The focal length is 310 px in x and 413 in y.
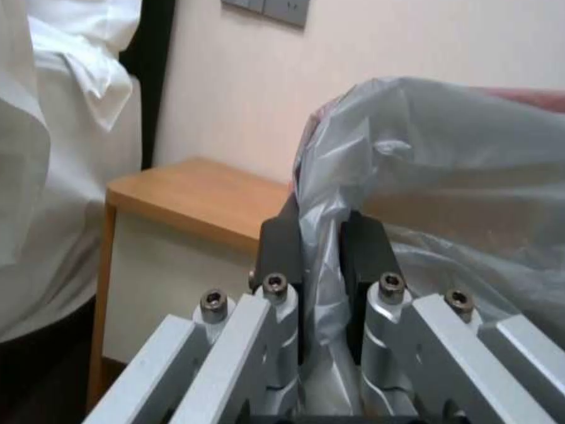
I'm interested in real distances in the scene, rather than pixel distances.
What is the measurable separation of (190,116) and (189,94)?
1.29 inches

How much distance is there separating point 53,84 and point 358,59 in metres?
0.507

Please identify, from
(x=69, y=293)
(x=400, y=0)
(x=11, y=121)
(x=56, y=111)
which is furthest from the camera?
(x=400, y=0)

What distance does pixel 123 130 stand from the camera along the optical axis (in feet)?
1.657

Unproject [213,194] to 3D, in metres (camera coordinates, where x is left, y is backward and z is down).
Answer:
(0.094, -0.422, -0.018)

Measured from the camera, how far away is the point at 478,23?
23.64 inches

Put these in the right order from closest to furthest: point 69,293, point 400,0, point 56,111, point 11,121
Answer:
point 11,121 → point 56,111 → point 69,293 → point 400,0

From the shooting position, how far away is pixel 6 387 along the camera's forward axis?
0.361 metres

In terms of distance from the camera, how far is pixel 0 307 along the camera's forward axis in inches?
12.10

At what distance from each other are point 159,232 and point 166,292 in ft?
0.173

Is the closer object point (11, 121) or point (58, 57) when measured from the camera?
point (11, 121)

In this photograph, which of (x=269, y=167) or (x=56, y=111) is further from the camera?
(x=269, y=167)

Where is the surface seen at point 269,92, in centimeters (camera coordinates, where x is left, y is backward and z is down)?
(2.7, -63.8, -18.5)

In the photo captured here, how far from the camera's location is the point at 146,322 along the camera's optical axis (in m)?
0.360

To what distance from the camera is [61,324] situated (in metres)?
0.405

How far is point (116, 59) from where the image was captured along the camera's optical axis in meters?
0.500

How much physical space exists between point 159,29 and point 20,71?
18.62 inches

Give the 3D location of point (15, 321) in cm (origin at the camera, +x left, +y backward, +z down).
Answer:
(28.1, -32.8, 8.6)

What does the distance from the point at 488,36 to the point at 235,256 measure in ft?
1.994

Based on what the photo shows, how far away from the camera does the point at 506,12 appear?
59.5 cm

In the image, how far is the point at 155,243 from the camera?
34.4cm

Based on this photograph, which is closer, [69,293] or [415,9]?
[69,293]

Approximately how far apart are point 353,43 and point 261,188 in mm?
293
